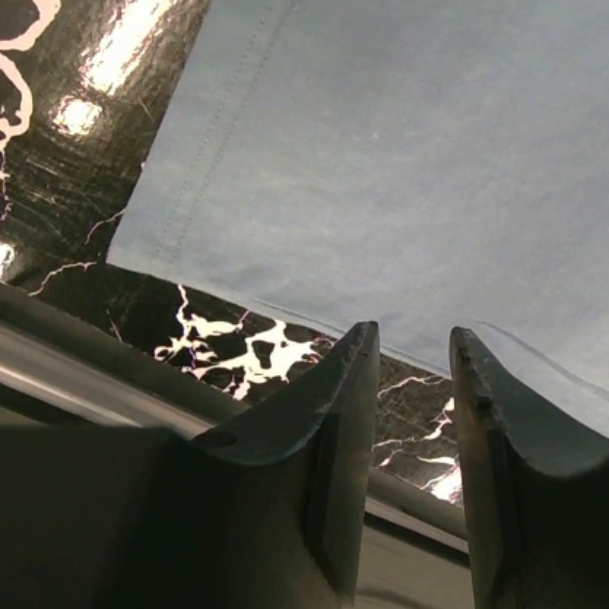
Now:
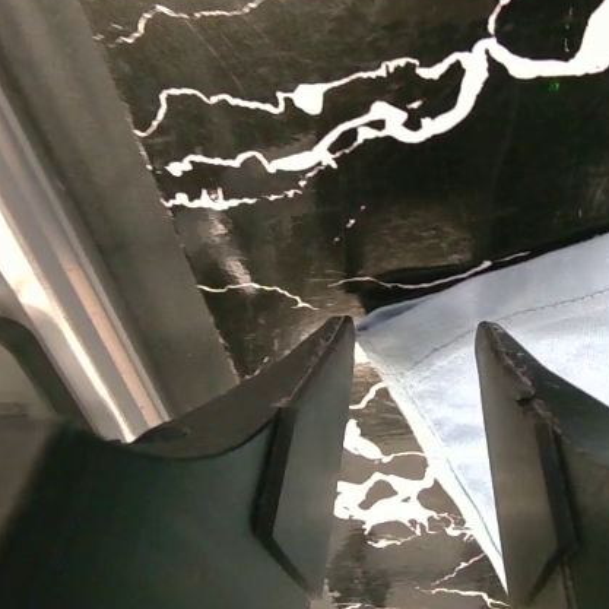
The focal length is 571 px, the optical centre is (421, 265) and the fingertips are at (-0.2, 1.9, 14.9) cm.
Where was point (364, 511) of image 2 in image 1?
[271, 369]
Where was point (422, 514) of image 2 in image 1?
[305, 347]
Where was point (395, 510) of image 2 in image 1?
[286, 355]
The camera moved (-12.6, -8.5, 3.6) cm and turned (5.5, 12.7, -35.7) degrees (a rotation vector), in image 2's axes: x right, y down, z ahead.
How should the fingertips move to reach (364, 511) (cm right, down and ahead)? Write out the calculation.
Match in image 1: (271, 369)
Lens distortion: small
Corrected for the turn = (271, 369) rotated by (-5.5, -12.7, 35.7) degrees = (74, 275)
Disparity in x = 74 − 364 = -290 px
Pixels from centre = 74 − 421 = -347 px
Depth = (focal length × move right − pixels from centre × move ahead) / disparity = (571 × (-12.6) − (-347) × 3.6) / (-290) = (-7194.6 − (-1249.2)) / (-290) = -5945.4 / (-290) = 20.5 cm
Right of the camera = (x − centre x) × depth / focal length = (364 − 421) × 20.5 / 571 = -2.0 cm
Down from the camera = (y − centre y) × depth / focal length = (511 − 265) × 20.5 / 571 = 8.8 cm
Offset = (right, down, depth) − fingertips = (-2.0, 8.8, 20.5) − (-0.2, 1.9, 14.9) = (-1.8, 6.9, 5.6) cm
Would closing now pinch that exact spot? no
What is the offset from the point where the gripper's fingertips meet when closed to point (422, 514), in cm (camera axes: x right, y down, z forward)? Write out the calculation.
Match in image 1: (305, 347)
Lens distortion: small
Corrected for the turn = (305, 347) rotated by (-5.5, -12.7, 35.7) degrees = (123, 277)
Disparity in x = 123 − 422 = -299 px
Pixels from centre = 123 − 421 = -298 px
Depth = (focal length × move right − pixels from centre × move ahead) / disparity = (571 × (-12.6) − (-298) × 3.6) / (-299) = (-7194.6 − (-1072.8)) / (-299) = -6121.8 / (-299) = 20.5 cm
Right of the camera = (x − centre x) × depth / focal length = (422 − 421) × 20.5 / 571 = 0.0 cm
Down from the camera = (y − centre y) × depth / focal length = (514 − 265) × 20.5 / 571 = 8.9 cm
Offset = (right, down, depth) − fingertips = (0.0, 8.9, 20.5) − (-0.2, 1.9, 14.9) = (0.2, 7.0, 5.6) cm
Would closing now pinch that exact spot? no
